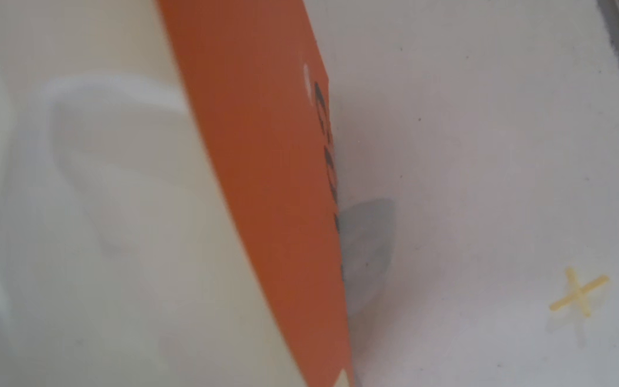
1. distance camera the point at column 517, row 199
15.1cm from the camera.
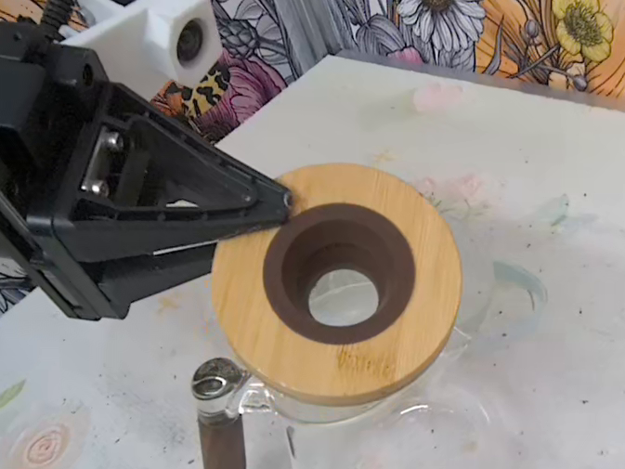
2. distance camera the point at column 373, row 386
22.6cm from the camera.
